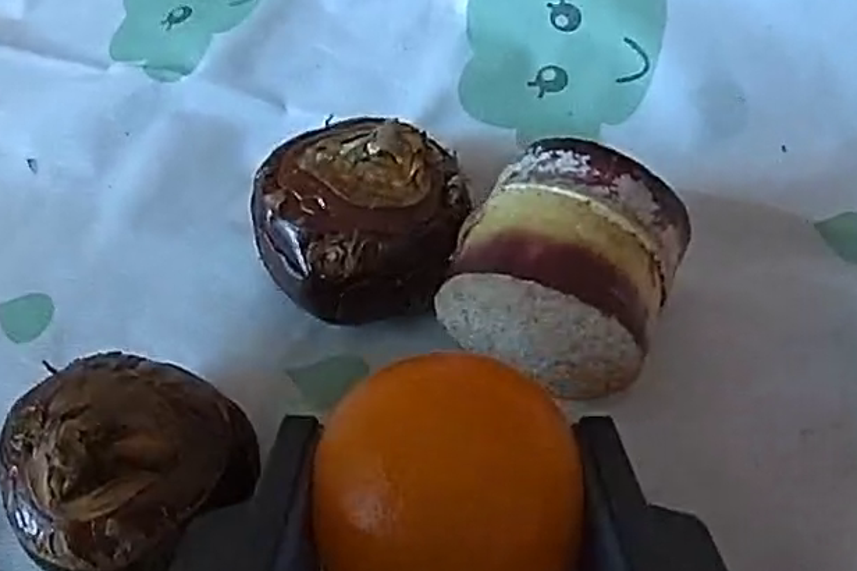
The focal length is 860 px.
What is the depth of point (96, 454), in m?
0.108
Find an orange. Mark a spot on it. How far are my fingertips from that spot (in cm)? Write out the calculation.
Where the fingertips would meet: pixel (447, 457), depth ≈ 12.9 cm
Orange: pixel (448, 471), depth ≈ 9.4 cm
Forward = object depth - fingertip depth = 9.4 - 12.9 = -3.5 cm
Right of the fingertips ≈ 0.0 cm
Down from the fingertips ≈ -0.8 cm
Total distance = √(forward² + right² + down²) = √((-3.5)² + 0.0² + (-0.8)²) = 3.6 cm
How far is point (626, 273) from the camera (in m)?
0.120
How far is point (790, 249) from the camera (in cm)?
15.3
